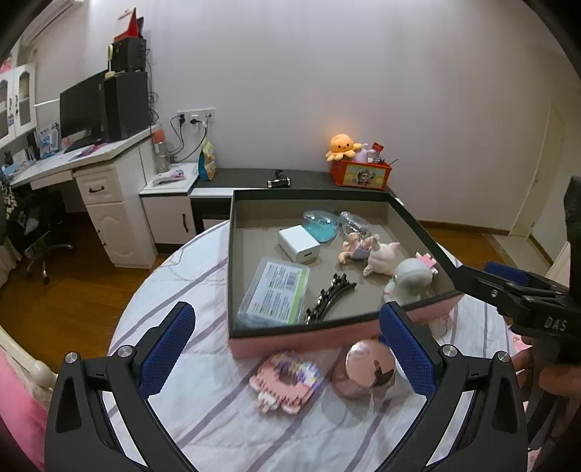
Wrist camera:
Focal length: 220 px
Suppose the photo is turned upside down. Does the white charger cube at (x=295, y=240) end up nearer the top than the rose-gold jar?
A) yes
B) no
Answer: B
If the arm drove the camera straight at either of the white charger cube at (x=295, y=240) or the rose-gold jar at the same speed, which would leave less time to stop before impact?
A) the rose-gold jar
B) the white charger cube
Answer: A
